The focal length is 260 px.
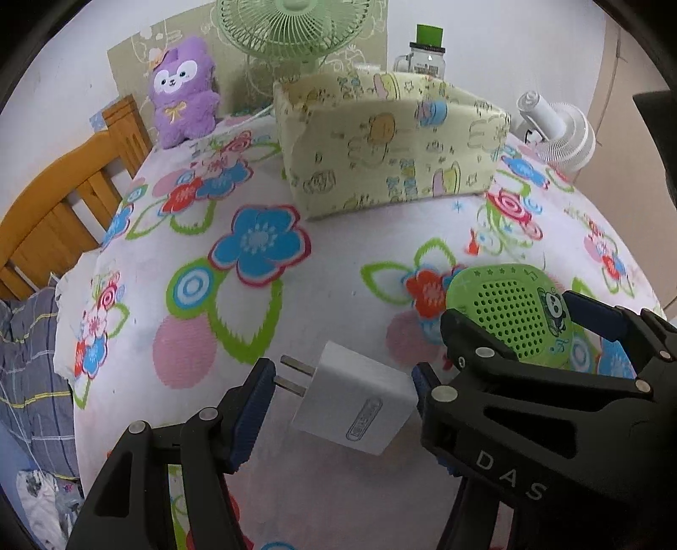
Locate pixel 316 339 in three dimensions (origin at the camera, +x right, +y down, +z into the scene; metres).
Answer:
(-0.015, 0.027, 0.160)

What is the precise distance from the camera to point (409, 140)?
161mm

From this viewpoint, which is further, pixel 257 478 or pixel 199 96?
pixel 199 96

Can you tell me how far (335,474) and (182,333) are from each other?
0.456 feet

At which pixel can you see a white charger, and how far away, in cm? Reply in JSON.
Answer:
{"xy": [360, 402], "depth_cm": 9.4}

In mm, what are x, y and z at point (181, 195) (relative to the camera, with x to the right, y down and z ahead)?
(-194, -122, 255)

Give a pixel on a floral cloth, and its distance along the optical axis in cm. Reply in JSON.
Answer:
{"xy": [339, 296], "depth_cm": 17.5}

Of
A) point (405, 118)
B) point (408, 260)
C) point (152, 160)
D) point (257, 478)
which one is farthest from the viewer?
point (152, 160)

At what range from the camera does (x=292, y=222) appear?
0.214m

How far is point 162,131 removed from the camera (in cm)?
32.0

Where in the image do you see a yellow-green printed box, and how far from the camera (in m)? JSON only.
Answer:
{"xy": [394, 144], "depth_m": 0.162}

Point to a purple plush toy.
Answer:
[182,93]

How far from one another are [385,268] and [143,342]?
197 millimetres

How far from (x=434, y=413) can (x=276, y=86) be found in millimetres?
269

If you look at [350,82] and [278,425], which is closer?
[278,425]

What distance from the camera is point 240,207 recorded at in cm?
23.0

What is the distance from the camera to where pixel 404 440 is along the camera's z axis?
12.6 centimetres

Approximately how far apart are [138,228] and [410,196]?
302mm

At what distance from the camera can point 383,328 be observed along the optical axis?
16.2 centimetres

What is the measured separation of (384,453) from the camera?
0.122m

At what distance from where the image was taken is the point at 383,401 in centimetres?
9.3
